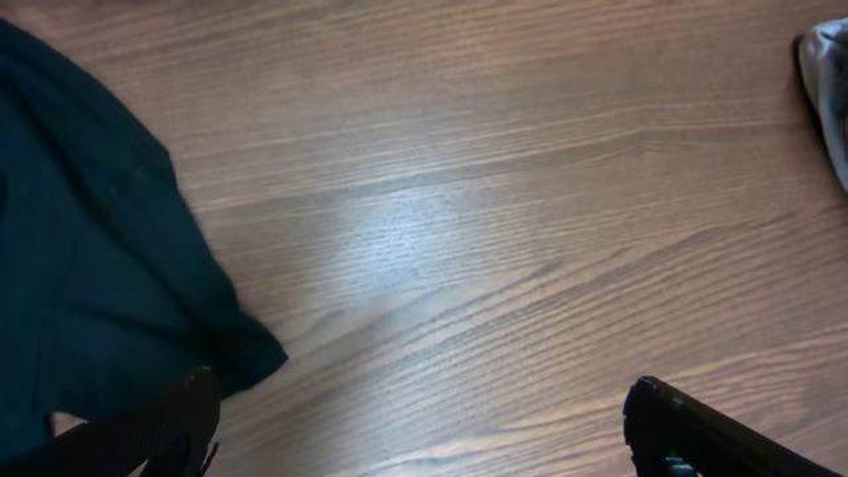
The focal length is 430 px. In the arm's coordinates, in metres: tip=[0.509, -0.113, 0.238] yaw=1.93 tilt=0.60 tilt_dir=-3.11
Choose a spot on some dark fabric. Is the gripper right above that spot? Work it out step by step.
Dark fabric: at (122, 316)
Where the gripper would land: (356, 317)
Offset right in the picture ≈ -0.157 m
Offset up in the picture ≈ 0.002 m
Picture right, in the arm's axes = (cos(yaw), sin(yaw)) = (cos(1.93), sin(1.93)) = (-0.352, 0.936)
Picture up, in the arm's axes = (-sin(yaw), cos(yaw)) = (-0.936, -0.352)
Move = offset right * picture right + offset up * picture up = -0.157 * (-0.352, 0.936) + 0.002 * (-0.936, -0.352) = (0.053, -0.148) m
Goal = tip + move = (0.509, -0.113) + (0.053, -0.148) = (0.562, -0.261) m
Length of the move = sqrt(0.053^2 + (-0.148)^2) = 0.157 m
Lined up (within 0.02 m)? 0.157 >= 0.02, so no
